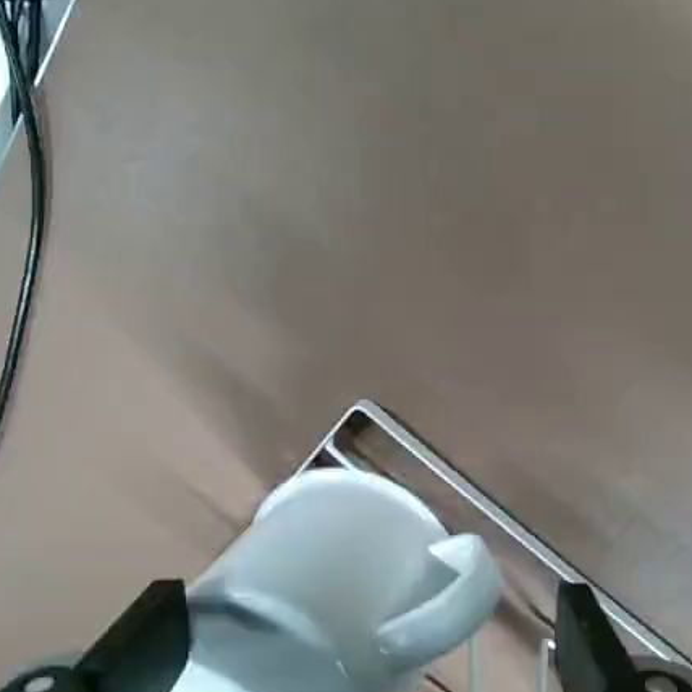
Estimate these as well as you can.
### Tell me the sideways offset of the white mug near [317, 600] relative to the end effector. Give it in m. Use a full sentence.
The off-center distance of the white mug near [317, 600] from the gripper centerline is 0.013 meters left.

